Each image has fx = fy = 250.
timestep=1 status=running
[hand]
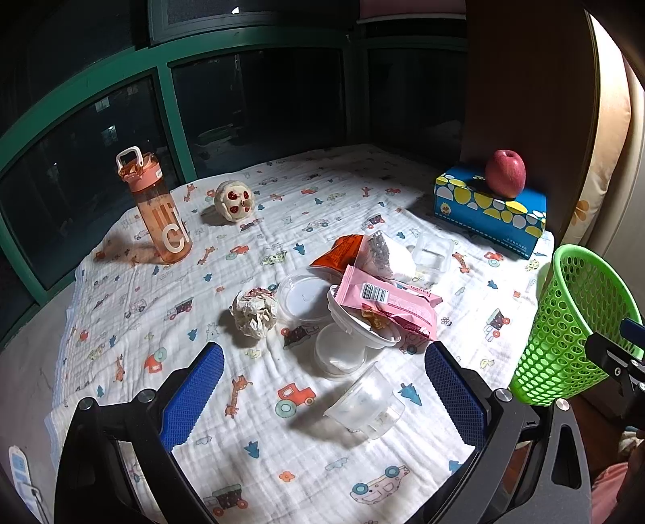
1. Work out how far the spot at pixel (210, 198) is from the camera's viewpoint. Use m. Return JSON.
{"estimate_m": 0.599}
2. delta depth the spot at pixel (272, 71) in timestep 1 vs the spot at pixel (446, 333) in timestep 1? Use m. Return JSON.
{"estimate_m": 0.259}
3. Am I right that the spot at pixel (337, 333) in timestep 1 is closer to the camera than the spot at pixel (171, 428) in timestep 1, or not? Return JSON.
{"estimate": false}
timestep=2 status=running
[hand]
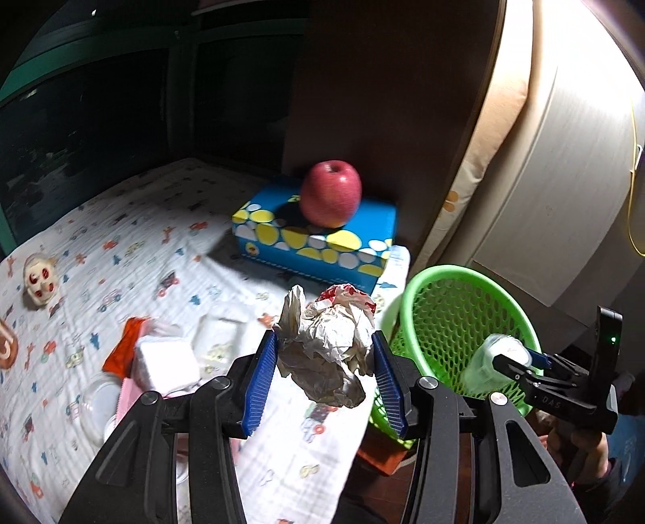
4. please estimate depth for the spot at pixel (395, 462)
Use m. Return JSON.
{"estimate_m": 0.415}
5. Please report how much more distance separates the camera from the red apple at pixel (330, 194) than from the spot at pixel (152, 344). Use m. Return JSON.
{"estimate_m": 0.091}
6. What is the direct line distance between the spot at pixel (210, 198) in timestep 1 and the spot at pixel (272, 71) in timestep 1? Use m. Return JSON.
{"estimate_m": 0.420}
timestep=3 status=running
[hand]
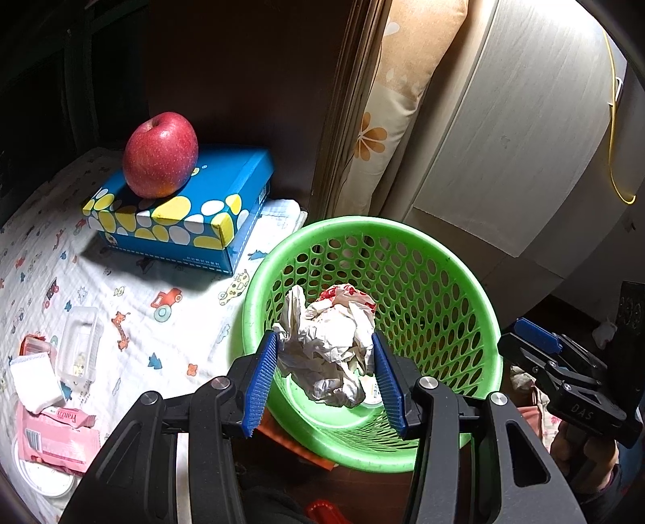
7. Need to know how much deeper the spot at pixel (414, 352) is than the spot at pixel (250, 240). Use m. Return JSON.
{"estimate_m": 0.050}
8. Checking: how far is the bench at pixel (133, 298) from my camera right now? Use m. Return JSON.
{"estimate_m": 0.231}
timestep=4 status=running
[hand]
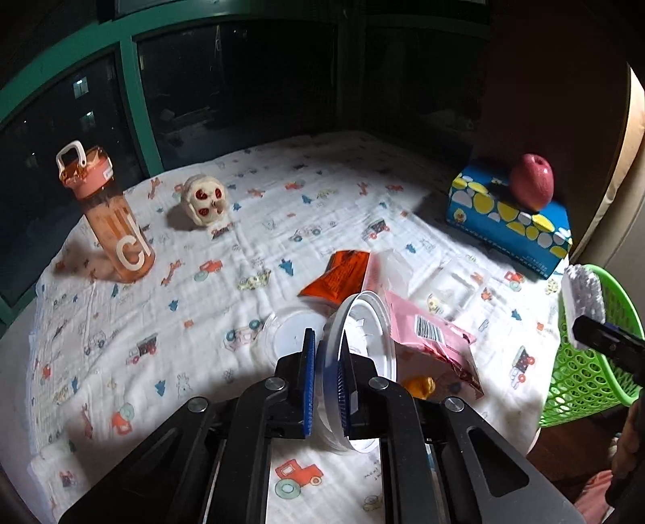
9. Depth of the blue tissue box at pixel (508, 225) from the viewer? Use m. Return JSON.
{"estimate_m": 0.292}
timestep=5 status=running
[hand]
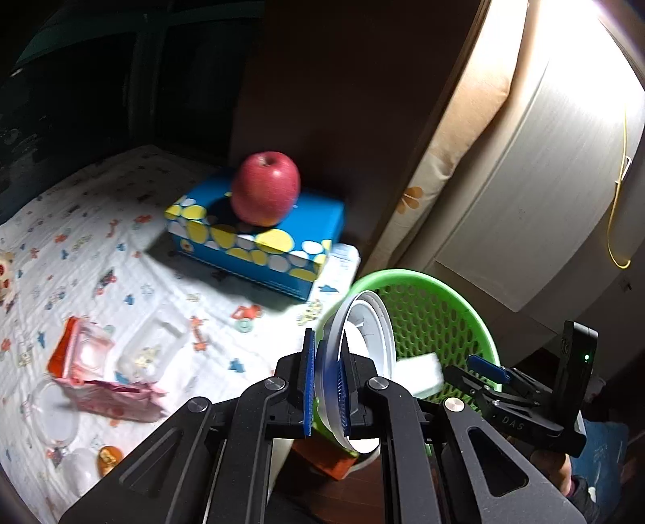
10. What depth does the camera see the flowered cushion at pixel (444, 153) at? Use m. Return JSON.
{"estimate_m": 0.528}
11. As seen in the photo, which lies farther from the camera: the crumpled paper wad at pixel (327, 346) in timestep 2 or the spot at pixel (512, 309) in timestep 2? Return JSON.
{"estimate": "spot at pixel (512, 309) in timestep 2"}
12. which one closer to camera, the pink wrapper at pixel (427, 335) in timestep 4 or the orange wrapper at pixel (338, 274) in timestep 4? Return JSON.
{"estimate": "pink wrapper"}
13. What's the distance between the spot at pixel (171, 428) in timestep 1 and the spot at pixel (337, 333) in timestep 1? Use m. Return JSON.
{"estimate_m": 0.210}
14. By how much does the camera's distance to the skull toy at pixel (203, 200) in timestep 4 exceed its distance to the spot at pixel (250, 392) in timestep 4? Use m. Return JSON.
{"estimate_m": 0.280}
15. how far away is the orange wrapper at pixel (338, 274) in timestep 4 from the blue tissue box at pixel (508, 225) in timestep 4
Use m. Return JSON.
{"estimate_m": 0.273}
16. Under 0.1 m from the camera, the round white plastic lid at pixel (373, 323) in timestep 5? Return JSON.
{"estimate": false}
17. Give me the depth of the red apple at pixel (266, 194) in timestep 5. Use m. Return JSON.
{"estimate_m": 0.252}
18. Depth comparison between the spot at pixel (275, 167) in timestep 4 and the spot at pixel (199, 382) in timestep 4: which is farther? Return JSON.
{"estimate": "spot at pixel (275, 167) in timestep 4"}
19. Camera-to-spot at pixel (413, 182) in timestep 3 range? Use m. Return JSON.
{"estimate_m": 0.575}
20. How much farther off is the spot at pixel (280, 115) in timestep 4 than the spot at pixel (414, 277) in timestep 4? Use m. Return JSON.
{"estimate_m": 0.276}
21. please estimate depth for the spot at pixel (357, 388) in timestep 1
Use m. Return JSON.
{"estimate_m": 0.186}
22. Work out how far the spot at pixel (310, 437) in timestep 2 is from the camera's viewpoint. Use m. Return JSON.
{"estimate_m": 0.218}
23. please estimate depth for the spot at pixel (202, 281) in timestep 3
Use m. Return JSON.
{"estimate_m": 0.259}
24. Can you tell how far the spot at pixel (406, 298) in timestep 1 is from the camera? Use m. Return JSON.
{"estimate_m": 0.274}
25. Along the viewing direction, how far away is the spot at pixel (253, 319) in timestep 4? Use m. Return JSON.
{"estimate_m": 0.273}
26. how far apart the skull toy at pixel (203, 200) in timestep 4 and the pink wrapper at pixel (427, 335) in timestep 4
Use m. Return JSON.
{"estimate_m": 0.363}
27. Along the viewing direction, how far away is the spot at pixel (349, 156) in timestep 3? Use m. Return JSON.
{"estimate_m": 0.616}
